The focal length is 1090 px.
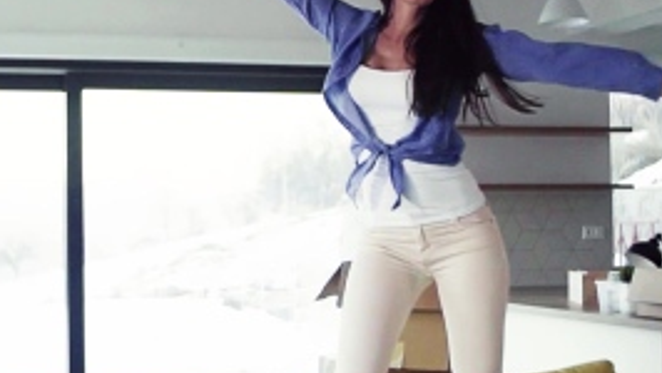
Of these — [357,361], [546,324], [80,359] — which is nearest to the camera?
[357,361]

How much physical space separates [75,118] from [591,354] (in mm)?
3048

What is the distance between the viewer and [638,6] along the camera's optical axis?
6259 mm

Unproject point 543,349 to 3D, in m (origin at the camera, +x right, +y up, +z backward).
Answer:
(0.91, -0.71, -4.81)

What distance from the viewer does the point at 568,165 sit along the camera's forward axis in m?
6.82

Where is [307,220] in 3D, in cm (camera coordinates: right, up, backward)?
(-14, -20, -649)

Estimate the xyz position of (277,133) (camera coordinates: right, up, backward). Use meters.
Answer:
(-0.32, 0.32, -6.48)

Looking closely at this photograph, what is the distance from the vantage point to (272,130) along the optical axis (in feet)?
21.2

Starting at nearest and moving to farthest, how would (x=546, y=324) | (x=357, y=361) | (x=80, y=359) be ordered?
(x=357, y=361)
(x=546, y=324)
(x=80, y=359)

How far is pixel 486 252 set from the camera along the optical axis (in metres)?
2.34

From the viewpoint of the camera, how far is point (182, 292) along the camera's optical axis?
617cm

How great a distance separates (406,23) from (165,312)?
4.01 meters

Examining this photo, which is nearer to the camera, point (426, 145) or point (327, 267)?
point (426, 145)

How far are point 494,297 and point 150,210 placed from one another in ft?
13.2

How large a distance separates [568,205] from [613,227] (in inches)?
18.4

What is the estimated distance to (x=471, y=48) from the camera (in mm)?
2367

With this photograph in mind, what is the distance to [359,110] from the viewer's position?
242 cm

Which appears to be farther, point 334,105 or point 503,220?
point 503,220

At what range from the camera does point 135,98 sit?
6131mm

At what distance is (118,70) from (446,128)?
3.93 metres

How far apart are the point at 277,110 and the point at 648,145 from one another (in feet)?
8.24

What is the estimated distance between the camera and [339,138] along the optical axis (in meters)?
6.64

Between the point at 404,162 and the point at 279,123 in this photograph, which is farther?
the point at 279,123
